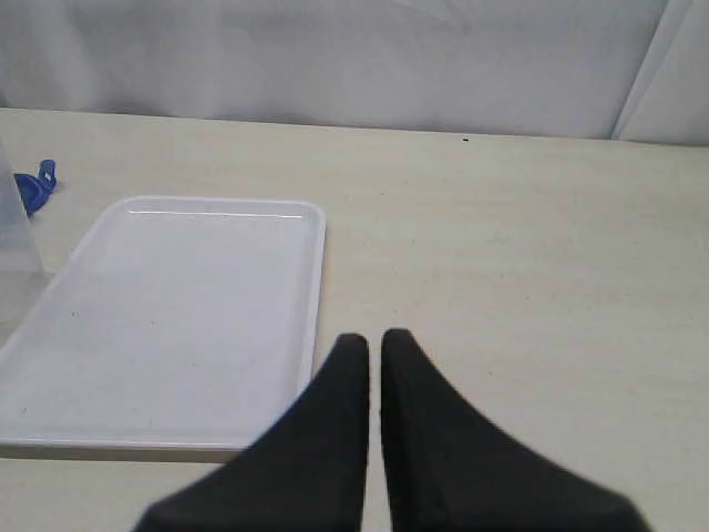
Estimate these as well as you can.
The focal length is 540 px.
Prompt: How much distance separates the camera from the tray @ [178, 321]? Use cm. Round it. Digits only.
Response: 40

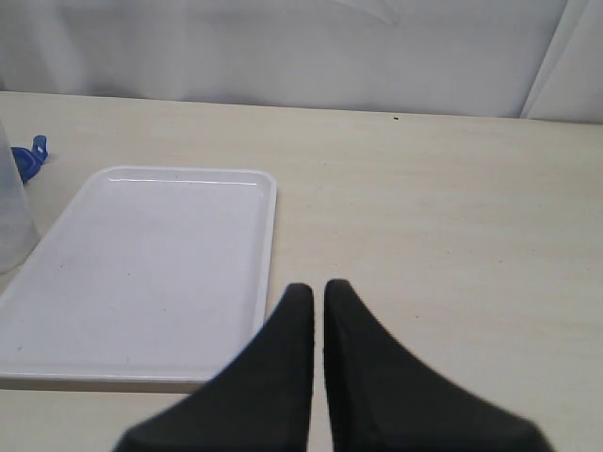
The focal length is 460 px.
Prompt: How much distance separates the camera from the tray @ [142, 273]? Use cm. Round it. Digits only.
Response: 40

